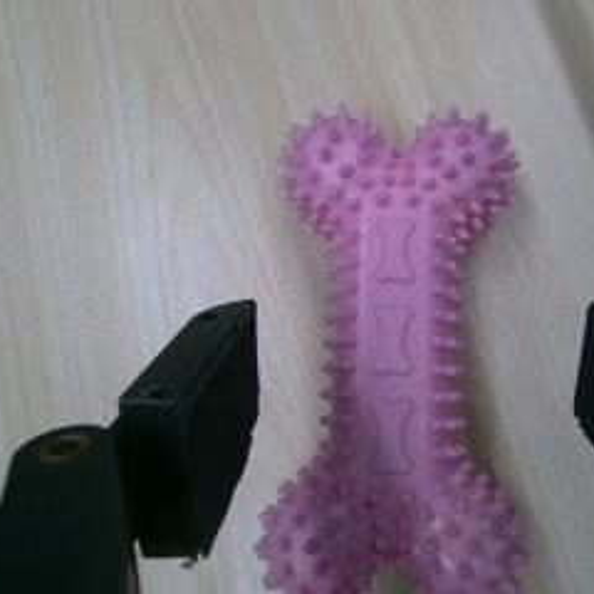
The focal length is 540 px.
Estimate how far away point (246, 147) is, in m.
0.161
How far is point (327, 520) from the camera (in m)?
0.110
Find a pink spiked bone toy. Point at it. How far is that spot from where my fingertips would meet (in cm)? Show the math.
Where the fingertips would meet: at (408, 328), depth ~ 11.2 cm
Pink spiked bone toy: at (389, 501), depth ~ 11.2 cm
Forward = object depth - fingertip depth = 11.2 - 11.2 = 0.0 cm
Right of the fingertips ~ -0.4 cm
Down from the fingertips ~ 3.6 cm
Total distance = sqrt(forward**2 + right**2 + down**2) = sqrt(0.0**2 + (-0.4)**2 + 3.6**2) = 3.6 cm
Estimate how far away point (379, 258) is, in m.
0.123
